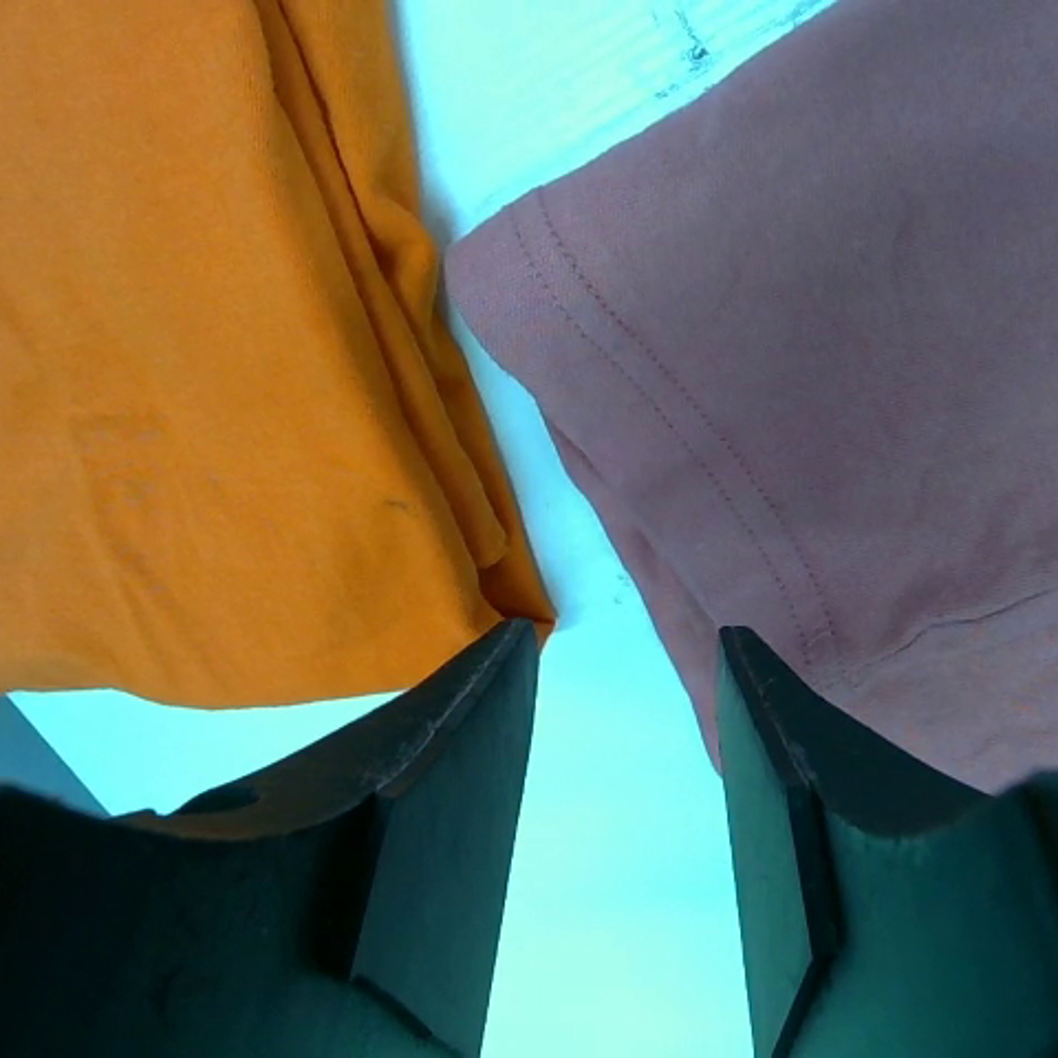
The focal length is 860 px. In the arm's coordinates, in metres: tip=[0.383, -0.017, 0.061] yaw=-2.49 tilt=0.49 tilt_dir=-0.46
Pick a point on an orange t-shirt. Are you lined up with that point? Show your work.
Orange t-shirt: at (236, 497)
Going straight down, the gripper lands at: (679, 537)
Gap right in the picture ≈ -0.093 m
Gap up in the picture ≈ 0.008 m
Picture right, in the arm's axes = (cos(yaw), sin(yaw)) = (cos(-2.49), sin(-2.49)) = (-0.795, -0.606)
Picture up, in the arm's axes = (-sin(yaw), cos(yaw)) = (0.606, -0.795)
Move = gap right × picture right + gap up × picture up = -0.093 × (-0.795, -0.606) + 0.008 × (0.606, -0.795) = (0.079, 0.050) m
New position = tip + move = (0.383, -0.017) + (0.079, 0.050) = (0.462, 0.033) m
Distance to move = √(0.079² + 0.050²) = 0.093 m
Lined up (within 0.02 m)? 0.093 ≥ 0.02, so no
